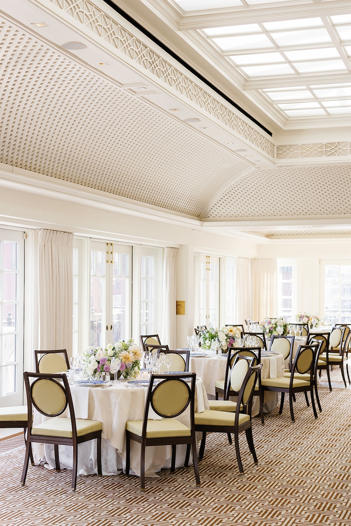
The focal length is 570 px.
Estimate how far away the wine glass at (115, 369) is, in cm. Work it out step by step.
Edge pixels: (118, 358), (114, 383)
Actual span ≈ 24.4 cm
Apparent span = √((118 − 114)² + (383 − 358)²) = 25 px
Distance from the camera = focal length × actual span / apparent span = 570 × 24.4 / 25 = 556.3 cm
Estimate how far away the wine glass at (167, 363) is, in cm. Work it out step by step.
Edge pixels: (169, 354), (167, 374)
Actual span ≈ 20.6 cm
Apparent span = √((169 − 167)² + (374 − 354)²) = 20 px
Distance from the camera = focal length × actual span / apparent span = 570 × 20.6 / 20 = 587.1 cm
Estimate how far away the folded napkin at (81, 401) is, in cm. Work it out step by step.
Edge pixels: (79, 385), (77, 418)
Actual span ≈ 30.7 cm
Apparent span = √((79 − 77)² + (418 − 385)²) = 33 px
Distance from the camera = focal length × actual span / apparent span = 570 × 30.7 / 33 = 530.3 cm
